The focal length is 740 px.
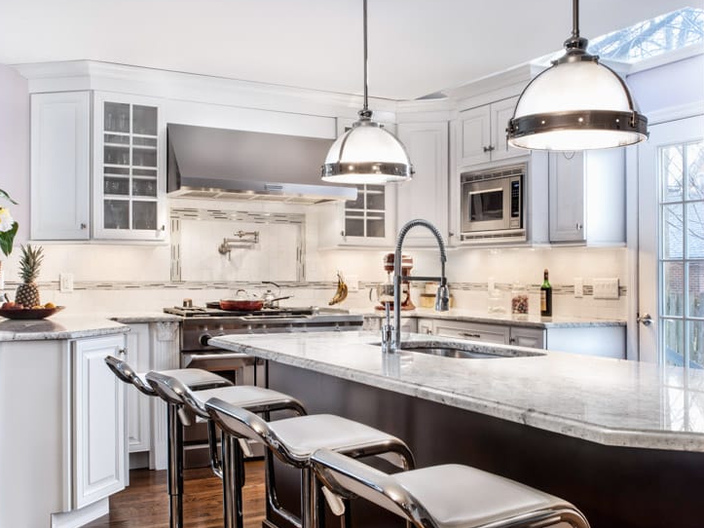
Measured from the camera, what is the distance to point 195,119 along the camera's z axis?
5.09 meters

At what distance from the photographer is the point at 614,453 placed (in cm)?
175

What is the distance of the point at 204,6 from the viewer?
3740mm

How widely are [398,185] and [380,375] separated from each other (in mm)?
3738

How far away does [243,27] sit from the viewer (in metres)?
4.06

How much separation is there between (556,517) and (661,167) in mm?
3467

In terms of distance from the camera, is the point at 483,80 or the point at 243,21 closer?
the point at 243,21

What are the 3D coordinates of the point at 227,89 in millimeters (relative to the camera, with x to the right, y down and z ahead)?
(-864, -1213, 5182)

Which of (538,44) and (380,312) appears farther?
(380,312)

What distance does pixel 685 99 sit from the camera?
4232mm

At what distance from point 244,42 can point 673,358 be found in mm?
3115

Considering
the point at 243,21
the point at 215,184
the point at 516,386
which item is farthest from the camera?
the point at 215,184

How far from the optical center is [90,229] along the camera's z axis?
4745 millimetres

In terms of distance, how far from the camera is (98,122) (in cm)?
477

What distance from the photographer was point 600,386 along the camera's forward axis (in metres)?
1.88

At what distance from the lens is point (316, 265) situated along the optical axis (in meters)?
5.77

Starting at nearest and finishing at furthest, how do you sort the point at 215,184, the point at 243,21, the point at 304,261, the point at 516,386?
the point at 516,386, the point at 243,21, the point at 215,184, the point at 304,261

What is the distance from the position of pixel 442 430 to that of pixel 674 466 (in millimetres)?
759

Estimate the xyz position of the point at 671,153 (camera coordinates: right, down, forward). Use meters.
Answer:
(1.90, -0.66, 4.38)

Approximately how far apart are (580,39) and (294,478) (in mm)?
1936

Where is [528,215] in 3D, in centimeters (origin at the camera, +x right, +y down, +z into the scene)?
(115, -31, 482)

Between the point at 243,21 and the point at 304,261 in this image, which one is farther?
the point at 304,261

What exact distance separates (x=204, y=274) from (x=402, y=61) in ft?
6.68
